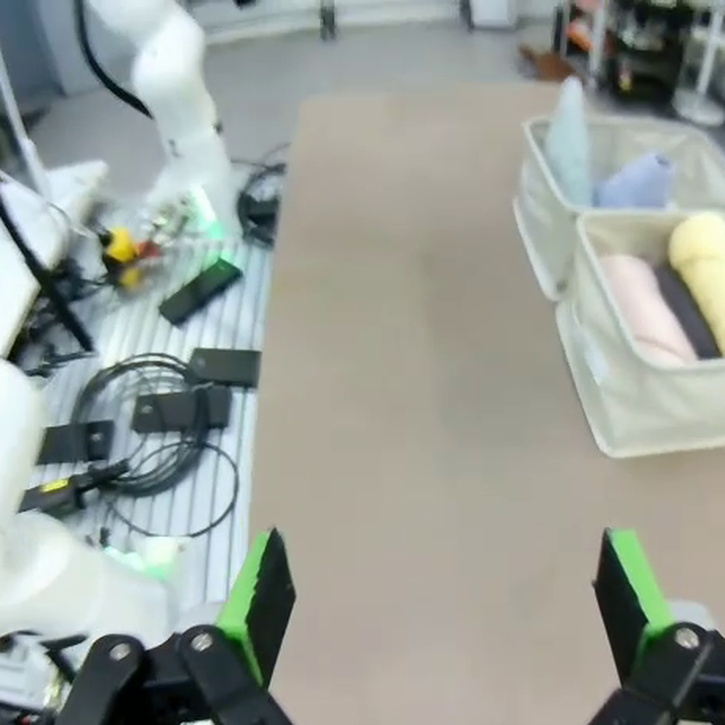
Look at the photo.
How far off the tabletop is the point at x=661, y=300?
7.3 cm
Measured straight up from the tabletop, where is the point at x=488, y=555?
0.0 cm
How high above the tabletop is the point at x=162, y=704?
39.6 cm
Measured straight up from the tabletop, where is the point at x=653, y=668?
40.7 cm
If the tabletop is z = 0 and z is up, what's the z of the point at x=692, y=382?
12.4 cm
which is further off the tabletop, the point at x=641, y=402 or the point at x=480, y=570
The point at x=641, y=402
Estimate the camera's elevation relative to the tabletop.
50.2 cm
